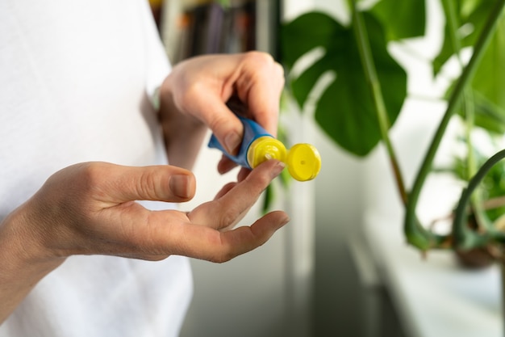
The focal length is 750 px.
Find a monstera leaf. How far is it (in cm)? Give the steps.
Location: (348, 80)
Edge pixels: (305, 14), (379, 140)
Size in pixels = √((379 - 305)² + (140 - 14)²) = 146 px
Actual size ≈ 16.9 cm
Distance = focal length × actual size / size in pixels = 750 × 16.9 / 146 = 86.8 cm
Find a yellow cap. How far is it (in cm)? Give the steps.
Location: (265, 150)
Edge pixels: (247, 154), (285, 146)
Size in pixels = √((285 - 247)² + (154 - 146)²) = 39 px
Actual size ≈ 2.5 cm
Distance = focal length × actual size / size in pixels = 750 × 2.5 / 39 = 48.1 cm
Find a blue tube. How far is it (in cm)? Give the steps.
Location: (246, 141)
Edge pixels: (224, 154), (260, 127)
Size in pixels = √((260 - 224)² + (154 - 127)²) = 45 px
Actual size ≈ 3.2 cm
Distance = focal length × actual size / size in pixels = 750 × 3.2 / 45 = 53.3 cm
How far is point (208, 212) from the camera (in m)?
0.444
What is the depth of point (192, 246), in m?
0.427
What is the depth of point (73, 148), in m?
0.508
